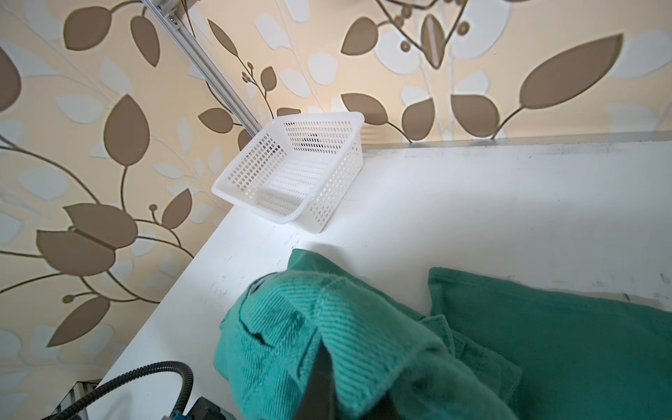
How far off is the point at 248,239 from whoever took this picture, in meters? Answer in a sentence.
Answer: In camera coordinates, the point at 248,239 has a depth of 0.561 m.
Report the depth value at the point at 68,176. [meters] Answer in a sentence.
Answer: The point at 68,176 appears at a camera distance of 0.499 m.
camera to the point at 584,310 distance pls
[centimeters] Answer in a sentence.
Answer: In camera coordinates, the point at 584,310 has a depth of 24.0 cm.
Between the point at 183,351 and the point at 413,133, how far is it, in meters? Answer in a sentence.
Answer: Between the point at 413,133 and the point at 183,351, the distance is 0.615 m.
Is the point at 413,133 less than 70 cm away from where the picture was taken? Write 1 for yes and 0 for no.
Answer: 1
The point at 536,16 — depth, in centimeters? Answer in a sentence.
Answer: The point at 536,16 has a depth from the camera of 29.8 cm.
